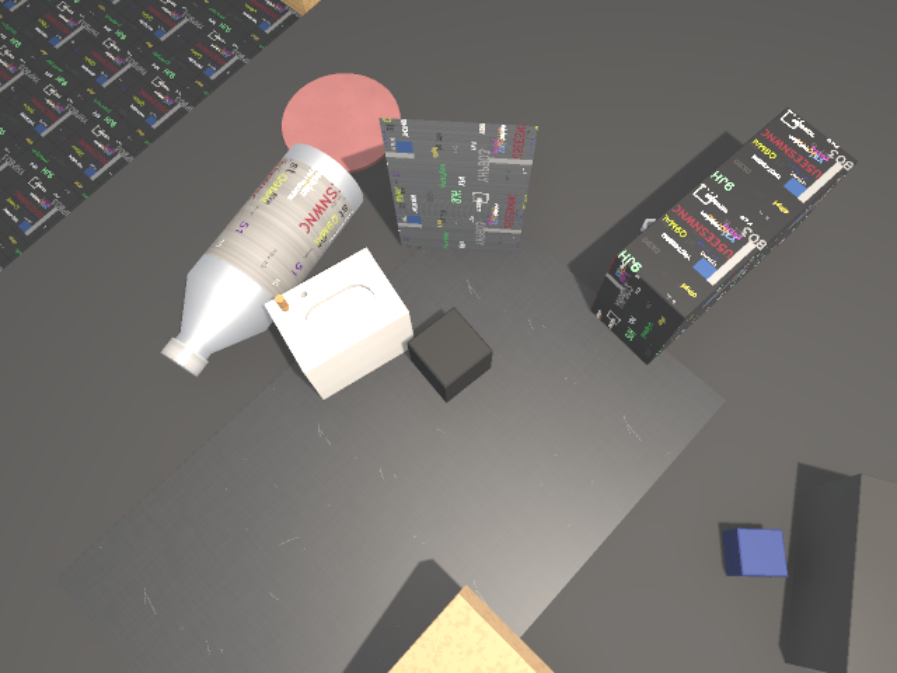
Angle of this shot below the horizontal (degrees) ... 70
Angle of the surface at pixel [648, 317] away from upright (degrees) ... 0
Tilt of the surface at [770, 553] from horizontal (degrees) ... 0
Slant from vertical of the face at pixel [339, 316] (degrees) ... 90
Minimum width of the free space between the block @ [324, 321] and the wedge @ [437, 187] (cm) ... 4
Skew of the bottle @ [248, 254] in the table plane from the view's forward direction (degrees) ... 35
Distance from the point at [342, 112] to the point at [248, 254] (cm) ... 19
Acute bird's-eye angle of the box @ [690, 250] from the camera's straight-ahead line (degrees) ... 52
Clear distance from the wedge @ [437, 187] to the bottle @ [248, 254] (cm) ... 3
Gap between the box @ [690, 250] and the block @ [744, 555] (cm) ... 13
